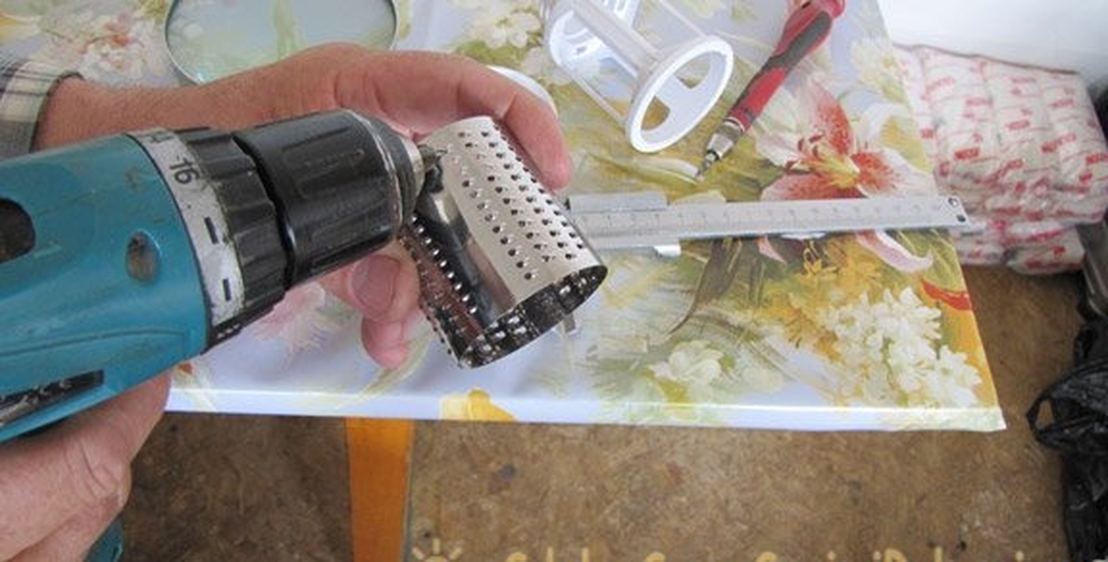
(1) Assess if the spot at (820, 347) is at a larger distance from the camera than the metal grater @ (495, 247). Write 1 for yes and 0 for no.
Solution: 1
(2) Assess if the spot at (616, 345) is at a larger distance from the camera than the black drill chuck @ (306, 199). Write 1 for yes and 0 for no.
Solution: 1
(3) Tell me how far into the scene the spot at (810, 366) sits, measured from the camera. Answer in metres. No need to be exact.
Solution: 0.50 m.
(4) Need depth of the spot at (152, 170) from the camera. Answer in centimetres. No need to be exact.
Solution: 38 cm.
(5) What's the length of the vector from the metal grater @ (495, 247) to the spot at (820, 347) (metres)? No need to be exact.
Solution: 0.14 m.
